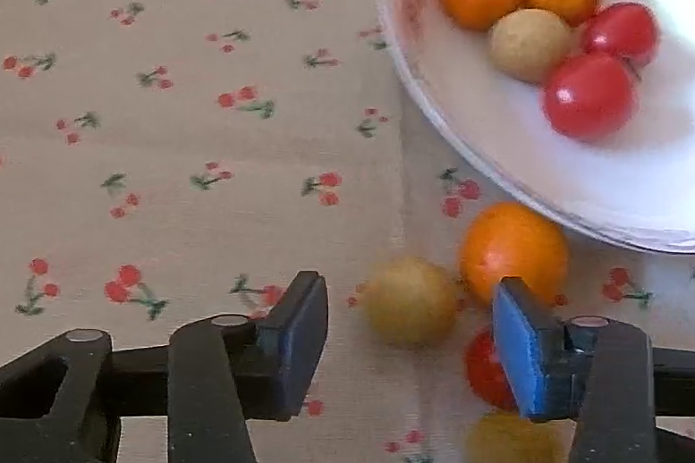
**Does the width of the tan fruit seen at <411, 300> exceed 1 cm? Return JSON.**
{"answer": true}

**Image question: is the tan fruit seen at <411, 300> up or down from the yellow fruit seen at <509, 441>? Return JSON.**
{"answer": "up"}

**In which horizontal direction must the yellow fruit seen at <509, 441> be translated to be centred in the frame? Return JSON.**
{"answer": "left"}

